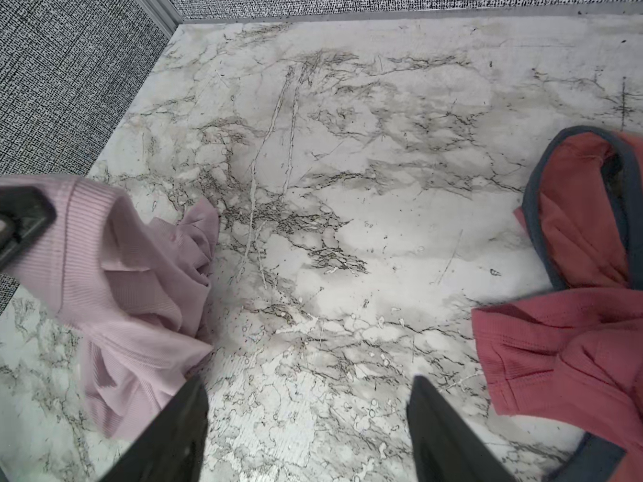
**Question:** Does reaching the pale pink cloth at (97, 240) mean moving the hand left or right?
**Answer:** Left.

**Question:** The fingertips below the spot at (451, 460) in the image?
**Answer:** No.

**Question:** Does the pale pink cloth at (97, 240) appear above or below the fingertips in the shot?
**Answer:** Above.

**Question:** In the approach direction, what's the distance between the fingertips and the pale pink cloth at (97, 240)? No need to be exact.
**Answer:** 6 centimetres.

